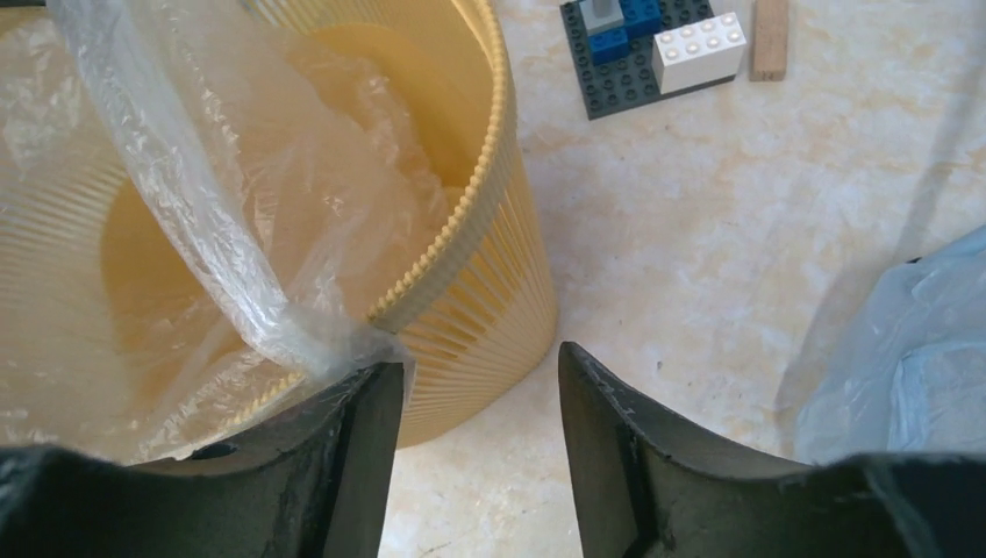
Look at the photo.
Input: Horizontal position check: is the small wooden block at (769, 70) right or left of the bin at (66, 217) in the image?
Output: right
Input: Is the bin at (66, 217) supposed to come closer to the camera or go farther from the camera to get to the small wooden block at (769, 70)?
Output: farther
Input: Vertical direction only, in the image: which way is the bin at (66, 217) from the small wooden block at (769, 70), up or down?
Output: down
